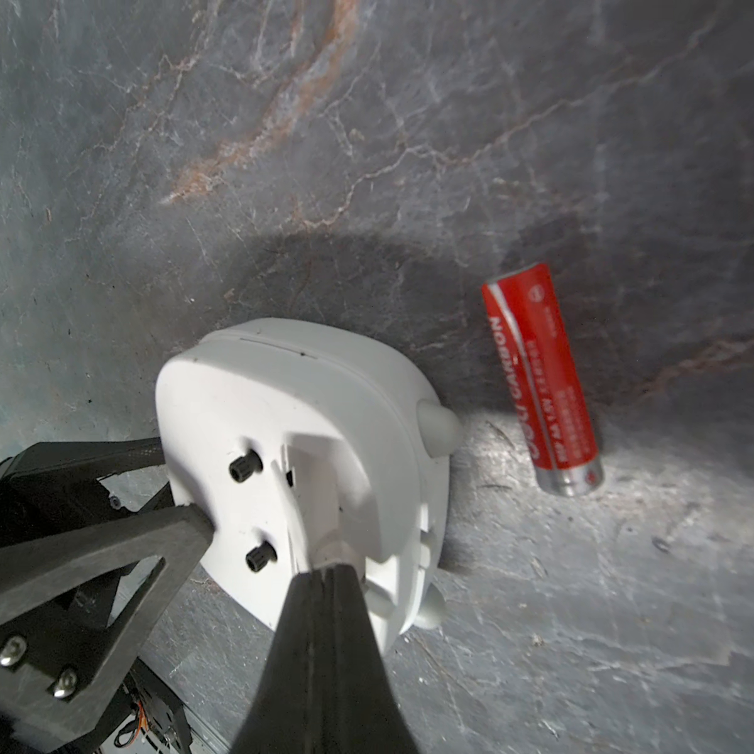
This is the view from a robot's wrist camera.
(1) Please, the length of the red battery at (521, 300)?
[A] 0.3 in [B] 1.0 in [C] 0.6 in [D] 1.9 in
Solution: [D] 1.9 in
